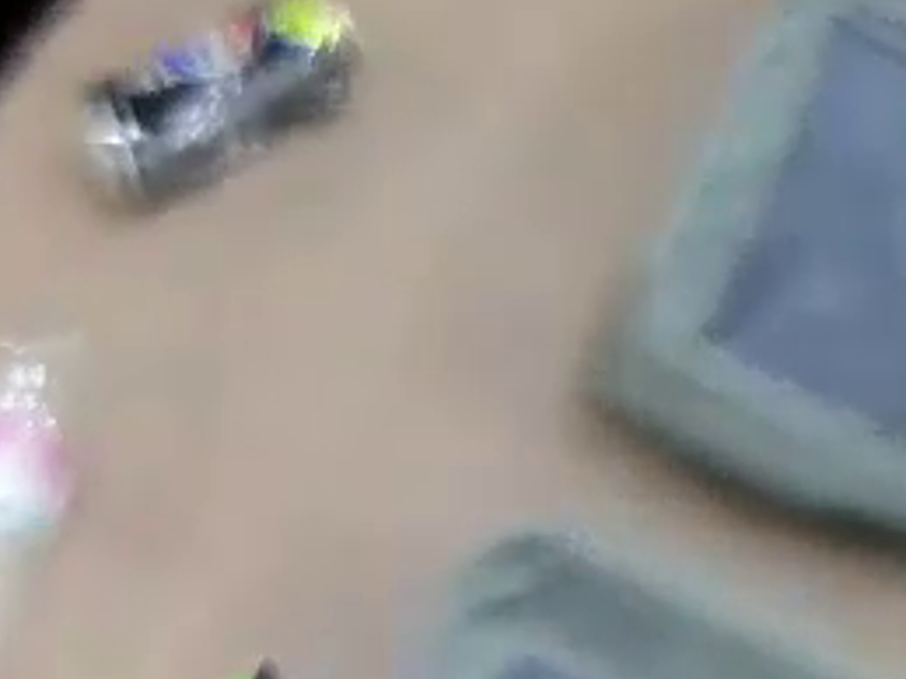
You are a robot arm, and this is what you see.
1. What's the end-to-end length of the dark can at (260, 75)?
121 millimetres.
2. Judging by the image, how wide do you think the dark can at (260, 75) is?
51 millimetres.
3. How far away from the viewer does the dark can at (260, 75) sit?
492 millimetres.
